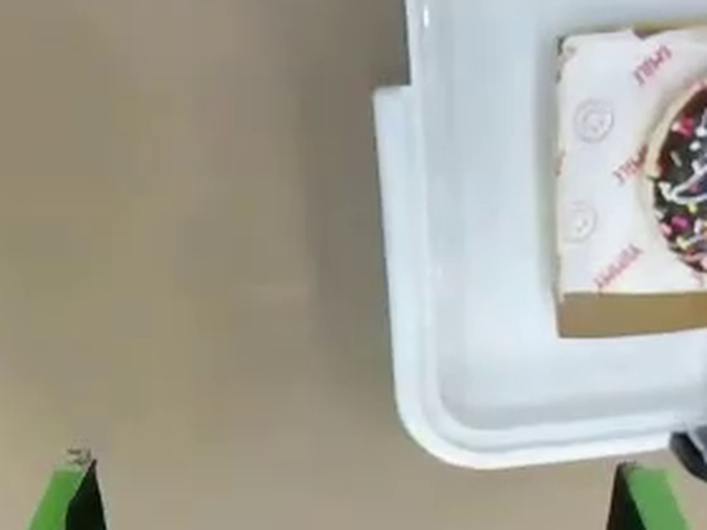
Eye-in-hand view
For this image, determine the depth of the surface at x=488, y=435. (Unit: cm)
~41.5 cm
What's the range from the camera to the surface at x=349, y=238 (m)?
~0.400 m
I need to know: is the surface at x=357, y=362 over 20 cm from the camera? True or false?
true
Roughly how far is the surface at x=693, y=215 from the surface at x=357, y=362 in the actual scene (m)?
~0.166 m
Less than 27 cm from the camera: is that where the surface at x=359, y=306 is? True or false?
false
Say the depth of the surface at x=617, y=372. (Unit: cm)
~40.8 cm
